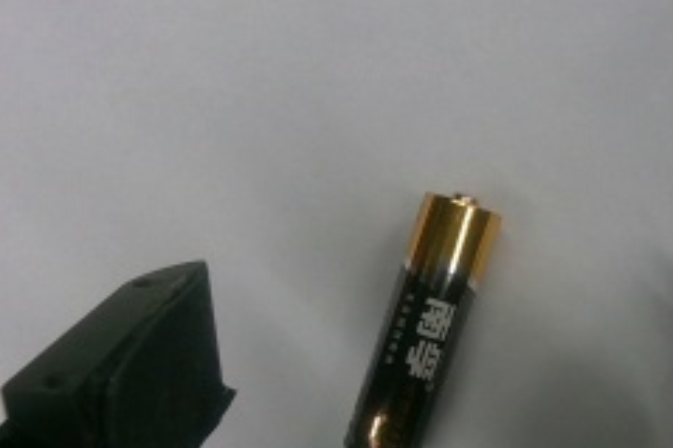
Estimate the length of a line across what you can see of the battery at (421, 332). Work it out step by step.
Real span ≈ 1.2 cm
Endpoints: (387, 320), (454, 344)
Span in the image = √((454 - 387)² + (344 - 320)²) = 71 px
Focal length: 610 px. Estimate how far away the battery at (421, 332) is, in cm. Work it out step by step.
Depth = focal length × real span / span in the image = 610 × 1.2 / 71 = 10.3 cm
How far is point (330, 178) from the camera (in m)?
0.120
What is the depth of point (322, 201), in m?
0.121
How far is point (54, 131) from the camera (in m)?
0.133
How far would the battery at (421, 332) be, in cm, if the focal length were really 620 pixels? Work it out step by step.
Depth = focal length × real span / span in the image = 620 × 1.2 / 71 = 10.5 cm
